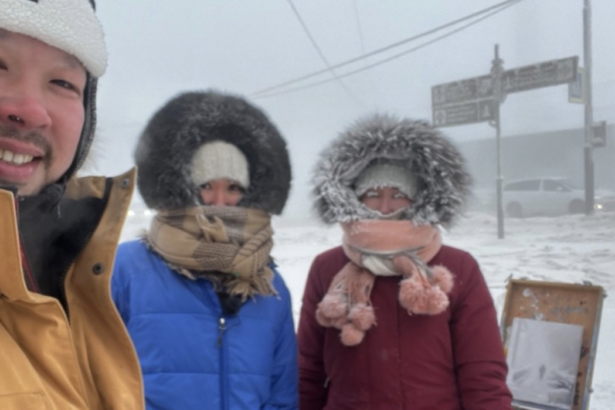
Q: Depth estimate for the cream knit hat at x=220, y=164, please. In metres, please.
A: 1.556 metres.
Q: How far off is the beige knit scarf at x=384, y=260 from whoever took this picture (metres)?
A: 1.479 metres.
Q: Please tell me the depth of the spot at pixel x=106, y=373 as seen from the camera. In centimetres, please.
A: 94.4 centimetres.
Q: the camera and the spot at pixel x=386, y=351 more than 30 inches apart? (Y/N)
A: Y.
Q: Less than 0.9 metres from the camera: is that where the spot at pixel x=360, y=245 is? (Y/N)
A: N.
